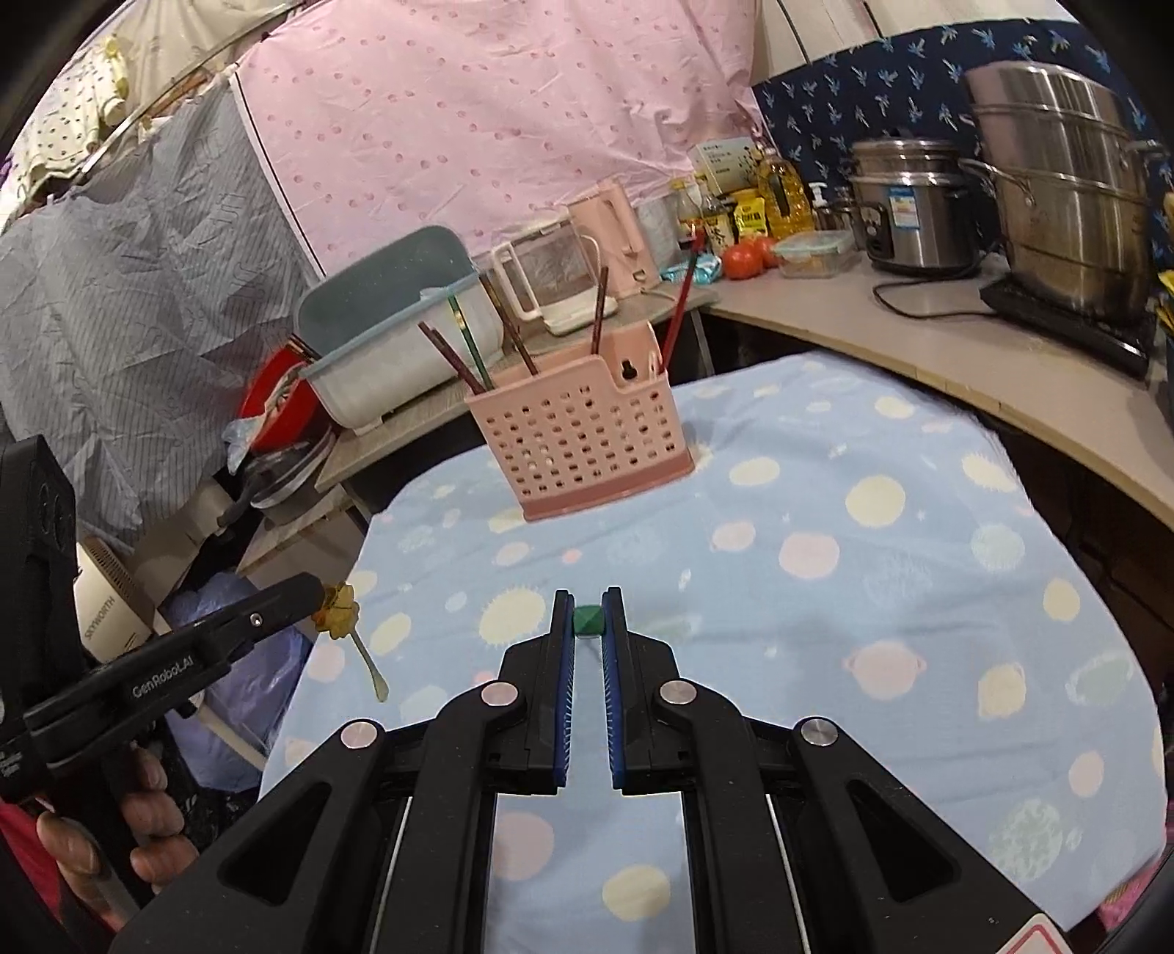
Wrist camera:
Q: What's the pink perforated utensil holder's width? Use mm. A rough figure will do. Format: JSON
A: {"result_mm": 179}
Q: the pink perforated utensil holder vs the cloth at (853,558), which is further away
Format: JSON
A: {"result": "pink perforated utensil holder"}
